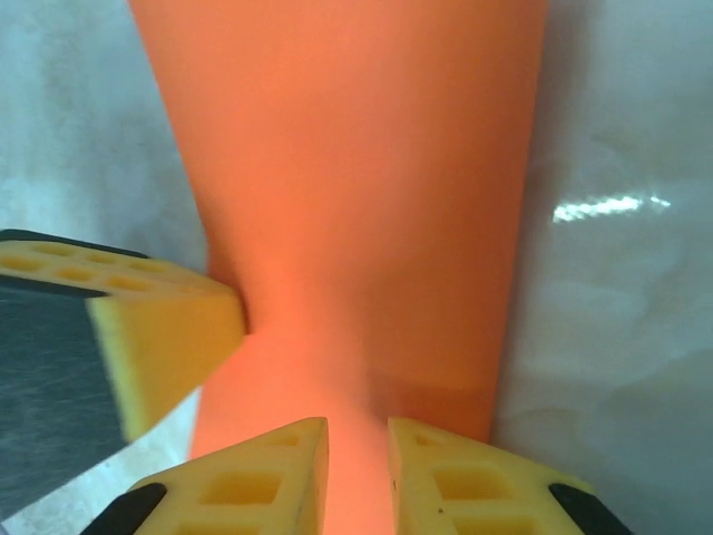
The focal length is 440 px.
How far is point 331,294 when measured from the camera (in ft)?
0.34

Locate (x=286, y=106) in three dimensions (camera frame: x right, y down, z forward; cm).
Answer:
(-1.6, -3.9, 10.2)

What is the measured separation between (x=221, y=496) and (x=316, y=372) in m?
0.04

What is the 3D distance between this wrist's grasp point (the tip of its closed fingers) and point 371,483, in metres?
0.02

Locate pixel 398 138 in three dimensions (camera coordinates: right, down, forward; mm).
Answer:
(8, -26, 85)

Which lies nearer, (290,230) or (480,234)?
(480,234)

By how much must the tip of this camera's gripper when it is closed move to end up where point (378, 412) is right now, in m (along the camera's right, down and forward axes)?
(0.004, -0.003, 0.007)

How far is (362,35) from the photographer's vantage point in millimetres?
85

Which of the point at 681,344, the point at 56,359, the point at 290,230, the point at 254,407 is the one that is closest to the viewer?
the point at 681,344

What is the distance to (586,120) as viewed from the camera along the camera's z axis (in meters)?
0.07

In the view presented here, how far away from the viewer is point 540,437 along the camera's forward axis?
77 mm

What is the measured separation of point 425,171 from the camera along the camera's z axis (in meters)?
0.08

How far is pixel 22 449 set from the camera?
8.1 centimetres

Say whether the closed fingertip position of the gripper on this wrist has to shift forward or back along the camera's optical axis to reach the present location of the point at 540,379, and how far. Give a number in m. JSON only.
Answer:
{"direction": "back", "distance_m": 0.018}

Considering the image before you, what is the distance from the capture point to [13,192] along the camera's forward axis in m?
0.25

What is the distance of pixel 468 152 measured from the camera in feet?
0.25

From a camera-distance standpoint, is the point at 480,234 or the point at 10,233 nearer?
the point at 480,234

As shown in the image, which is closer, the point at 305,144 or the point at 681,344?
the point at 681,344

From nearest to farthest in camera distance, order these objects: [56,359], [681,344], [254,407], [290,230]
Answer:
[681,344], [56,359], [290,230], [254,407]

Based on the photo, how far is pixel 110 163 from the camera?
0.16 m

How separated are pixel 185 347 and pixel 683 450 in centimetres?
9.6

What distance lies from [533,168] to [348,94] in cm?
4.1

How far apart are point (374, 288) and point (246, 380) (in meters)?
0.06

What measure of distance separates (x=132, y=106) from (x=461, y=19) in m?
0.12

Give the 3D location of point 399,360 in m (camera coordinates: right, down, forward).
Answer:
(0.009, 0.019, 0.094)

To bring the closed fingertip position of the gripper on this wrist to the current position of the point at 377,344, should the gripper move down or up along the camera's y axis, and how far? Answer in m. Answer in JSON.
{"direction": "up", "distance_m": 0.019}

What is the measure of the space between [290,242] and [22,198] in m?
0.21
